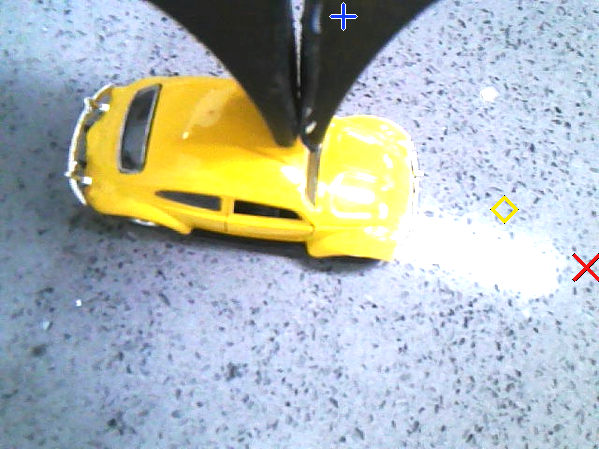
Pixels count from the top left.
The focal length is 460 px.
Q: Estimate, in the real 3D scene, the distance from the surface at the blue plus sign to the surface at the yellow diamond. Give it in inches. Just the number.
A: 5.2
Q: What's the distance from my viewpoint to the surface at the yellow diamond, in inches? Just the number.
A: 6.8
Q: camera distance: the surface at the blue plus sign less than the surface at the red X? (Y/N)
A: Y
